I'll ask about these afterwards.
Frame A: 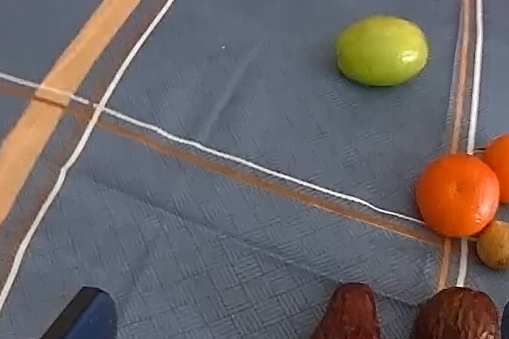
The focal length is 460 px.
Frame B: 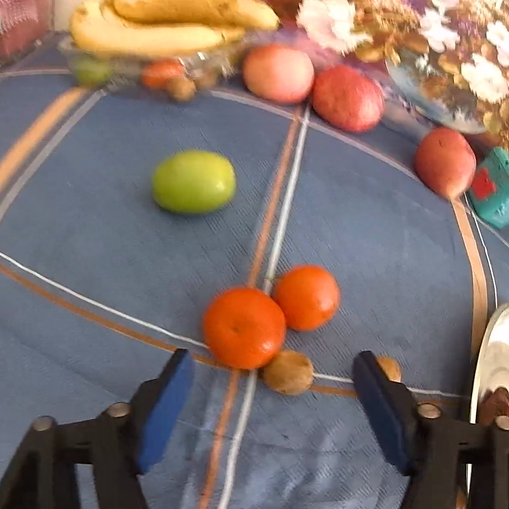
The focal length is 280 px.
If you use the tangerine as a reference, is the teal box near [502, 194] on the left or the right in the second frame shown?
Right.
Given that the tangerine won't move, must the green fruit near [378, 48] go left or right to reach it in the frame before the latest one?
Right.
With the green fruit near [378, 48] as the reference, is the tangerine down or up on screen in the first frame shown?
Down.
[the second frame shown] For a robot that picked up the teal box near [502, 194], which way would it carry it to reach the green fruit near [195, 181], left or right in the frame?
Left.
